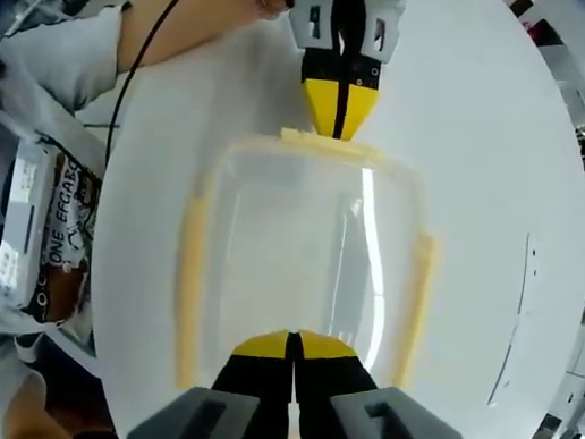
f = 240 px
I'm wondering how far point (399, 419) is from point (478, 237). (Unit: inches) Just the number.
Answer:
10.5
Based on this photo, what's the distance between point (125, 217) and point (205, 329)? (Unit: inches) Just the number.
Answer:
5.1
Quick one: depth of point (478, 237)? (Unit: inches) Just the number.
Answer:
8.8
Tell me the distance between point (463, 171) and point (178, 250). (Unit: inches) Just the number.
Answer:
12.4
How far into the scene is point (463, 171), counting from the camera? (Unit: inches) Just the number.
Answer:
9.0
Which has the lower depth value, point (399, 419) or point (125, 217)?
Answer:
point (399, 419)
